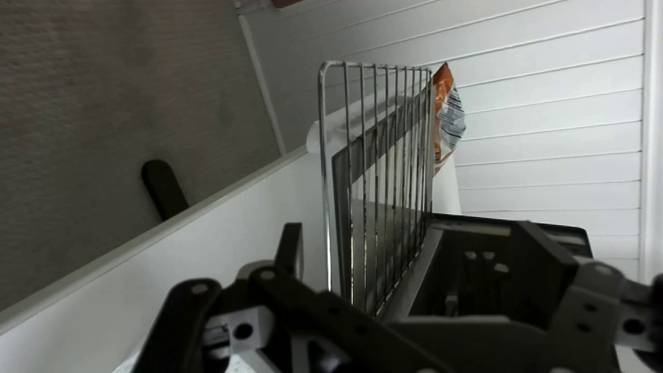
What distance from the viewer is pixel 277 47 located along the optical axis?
128.0cm

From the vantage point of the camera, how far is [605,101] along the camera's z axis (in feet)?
3.248

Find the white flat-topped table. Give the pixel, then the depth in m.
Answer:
[259, 222], 0.248 m

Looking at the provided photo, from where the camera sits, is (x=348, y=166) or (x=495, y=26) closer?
(x=348, y=166)

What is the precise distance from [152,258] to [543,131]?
1147 mm

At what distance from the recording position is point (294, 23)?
1225mm

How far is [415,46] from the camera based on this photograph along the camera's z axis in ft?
3.669

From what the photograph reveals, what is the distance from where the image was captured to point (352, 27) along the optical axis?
1162mm

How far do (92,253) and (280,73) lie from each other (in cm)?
80.6

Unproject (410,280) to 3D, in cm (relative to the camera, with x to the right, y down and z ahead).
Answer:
(8.0, 9.5, 39.7)

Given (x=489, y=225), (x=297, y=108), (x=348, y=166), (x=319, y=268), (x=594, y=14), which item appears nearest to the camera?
(x=348, y=166)

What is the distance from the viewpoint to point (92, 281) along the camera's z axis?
15.5 cm

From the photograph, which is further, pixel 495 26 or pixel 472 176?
pixel 472 176

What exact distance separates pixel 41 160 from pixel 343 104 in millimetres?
828

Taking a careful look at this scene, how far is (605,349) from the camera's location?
3.02 inches

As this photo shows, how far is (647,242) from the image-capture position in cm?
106.5

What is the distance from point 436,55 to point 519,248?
3.495ft

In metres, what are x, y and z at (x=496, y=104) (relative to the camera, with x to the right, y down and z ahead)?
(0.470, -0.245, 1.102)
